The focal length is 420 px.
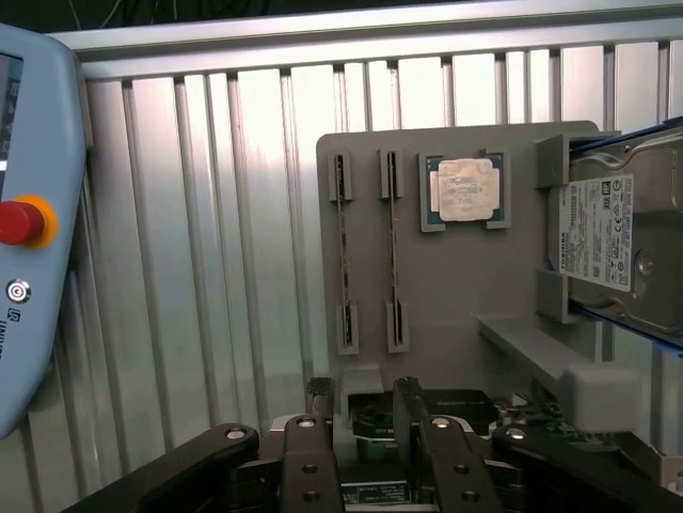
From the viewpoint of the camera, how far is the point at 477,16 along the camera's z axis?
30.6cm

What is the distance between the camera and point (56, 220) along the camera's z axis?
286 millimetres

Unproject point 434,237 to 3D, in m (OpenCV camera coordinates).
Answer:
(0.071, -0.018, 0.315)

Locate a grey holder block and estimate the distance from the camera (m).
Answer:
(459, 289), 0.319 m

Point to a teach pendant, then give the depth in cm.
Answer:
(33, 246), 28.8 cm

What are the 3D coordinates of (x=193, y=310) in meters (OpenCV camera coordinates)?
(-0.116, 0.039, 0.332)

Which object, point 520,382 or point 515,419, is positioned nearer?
point 515,419

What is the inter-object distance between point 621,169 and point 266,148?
0.23m

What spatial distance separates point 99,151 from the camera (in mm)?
320

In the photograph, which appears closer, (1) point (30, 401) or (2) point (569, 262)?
(2) point (569, 262)

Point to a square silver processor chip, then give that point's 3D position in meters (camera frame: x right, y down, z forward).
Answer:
(464, 191), at (0.089, -0.050, 0.299)

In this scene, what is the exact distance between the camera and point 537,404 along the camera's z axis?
29.7 centimetres

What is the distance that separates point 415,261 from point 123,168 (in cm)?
23.5

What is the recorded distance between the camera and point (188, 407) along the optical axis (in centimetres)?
34.1

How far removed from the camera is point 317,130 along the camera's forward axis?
31.7 centimetres

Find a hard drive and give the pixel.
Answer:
[624,239]

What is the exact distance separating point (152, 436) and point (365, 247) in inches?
9.25

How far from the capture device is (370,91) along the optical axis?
31.3 cm

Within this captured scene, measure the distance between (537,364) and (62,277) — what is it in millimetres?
315

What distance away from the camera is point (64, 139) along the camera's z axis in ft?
0.93
